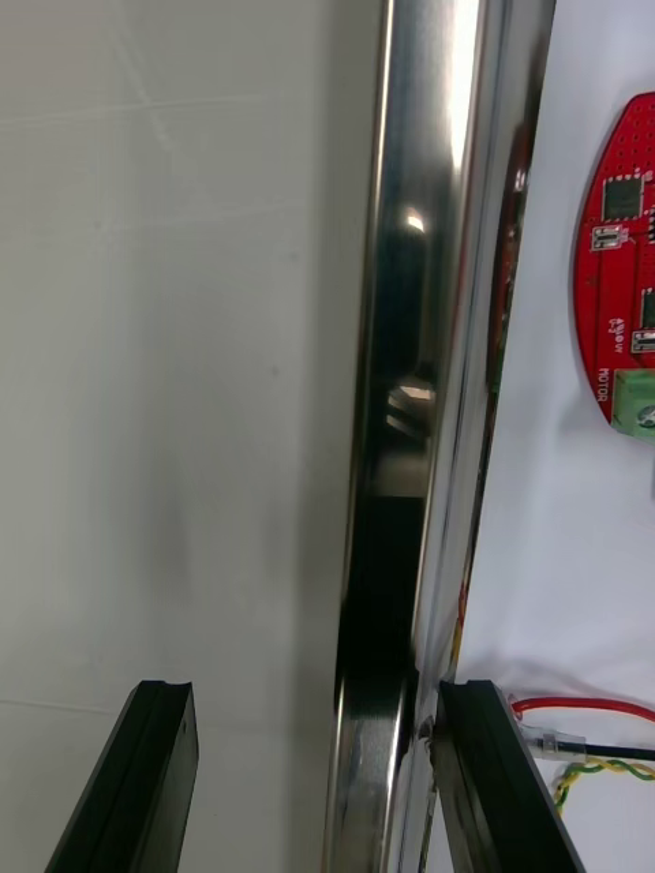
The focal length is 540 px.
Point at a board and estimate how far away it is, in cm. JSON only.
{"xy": [620, 274], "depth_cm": 8.9}
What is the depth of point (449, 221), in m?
0.064
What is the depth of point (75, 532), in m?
0.121
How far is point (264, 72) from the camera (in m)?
0.091
